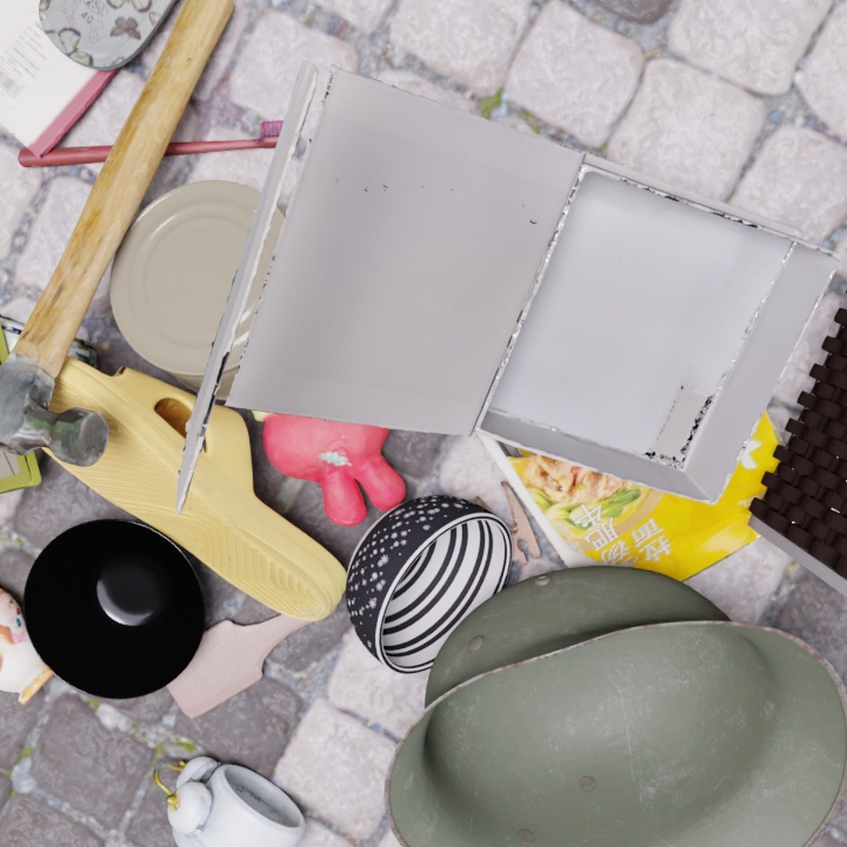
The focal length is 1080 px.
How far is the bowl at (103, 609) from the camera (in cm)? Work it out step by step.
Edges: (23, 609), (205, 609)
Actual size parallel to the image plane ≈ 12.6 cm
Size in the image = 205 − 23 = 182 px
Depth = focal length × actual size / size in the image = 1080 × 12.6 / 182 = 74.8 cm
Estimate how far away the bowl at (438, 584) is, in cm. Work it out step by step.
Edges: (485, 508), (362, 644)
Actual size parallel to the image plane ≈ 12.1 cm
Size in the image = √((485 − 362)² + (644 − 508)²) = 183 px
Depth = focal length × actual size / size in the image = 1080 × 12.1 / 183 = 71.4 cm
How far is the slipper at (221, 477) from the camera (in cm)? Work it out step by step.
Edges: (56, 379), (344, 575)
Actual size parallel to the image plane ≈ 22.9 cm
Size in the image = √((344 − 56)² + (575 − 379)²) = 348 px
Depth = focal length × actual size / size in the image = 1080 × 22.9 / 348 = 71.1 cm
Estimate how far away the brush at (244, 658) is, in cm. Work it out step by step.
Edges: (283, 615), (191, 719)
Actual size parallel to the image plane ≈ 9.8 cm
Size in the image = √((283 − 191)² + (719 − 615)²) = 139 px
Depth = focal length × actual size / size in the image = 1080 × 9.8 / 139 = 76.1 cm
